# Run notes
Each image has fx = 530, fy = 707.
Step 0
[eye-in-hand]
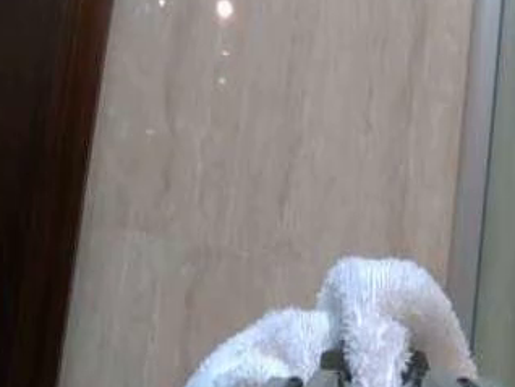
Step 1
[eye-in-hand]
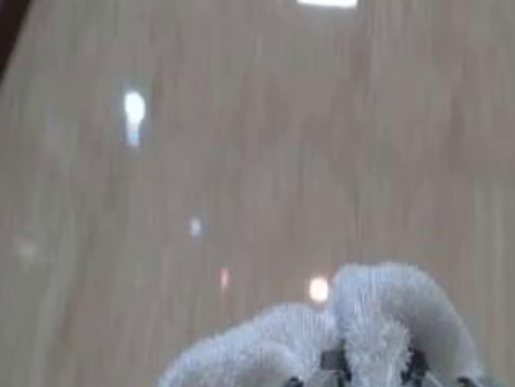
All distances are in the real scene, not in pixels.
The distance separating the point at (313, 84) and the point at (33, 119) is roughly 18.6 centimetres.
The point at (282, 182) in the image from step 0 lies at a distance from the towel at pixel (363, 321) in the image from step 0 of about 54.9 centimetres.
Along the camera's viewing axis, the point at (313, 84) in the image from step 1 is 35.3 centimetres out.
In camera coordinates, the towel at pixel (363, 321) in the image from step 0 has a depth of 18.4 centimetres.
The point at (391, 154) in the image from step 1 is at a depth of 32.4 centimetres.
